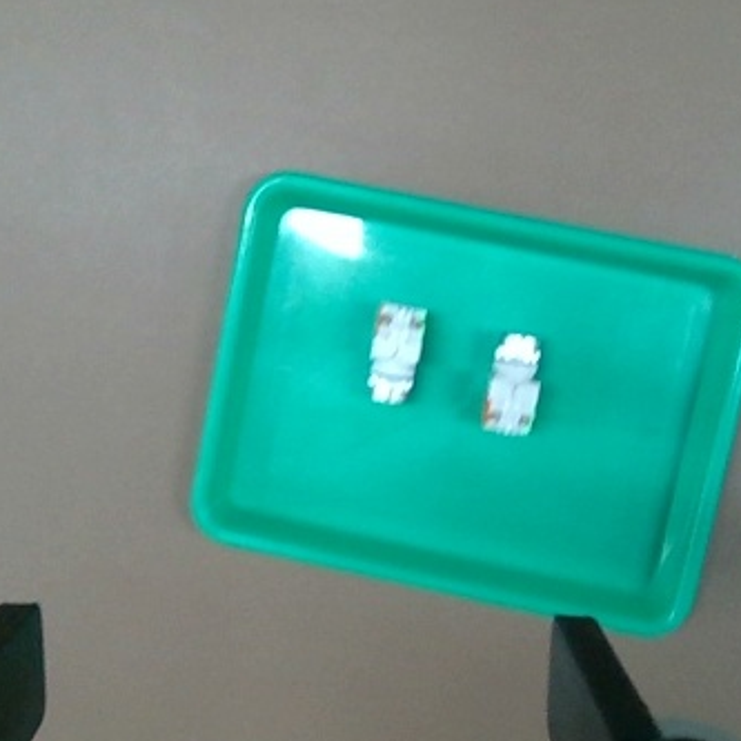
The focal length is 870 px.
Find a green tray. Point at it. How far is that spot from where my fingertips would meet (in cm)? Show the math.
Where the fingertips would meet: pixel (297, 664), depth ≈ 16.4 cm
Green tray: pixel (584, 517), depth ≈ 58.4 cm
Forward = object depth − fingertip depth = 58.4 − 16.4 = 42.0 cm
Right of the fingertips ≈ 16.8 cm
Down from the fingertips ≈ 5.9 cm
Distance = √(forward² + right² + down²) = √(42.0² + 16.8² + 5.9²) = 45.6 cm
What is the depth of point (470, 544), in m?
0.592
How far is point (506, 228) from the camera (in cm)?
55.4
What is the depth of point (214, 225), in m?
0.588
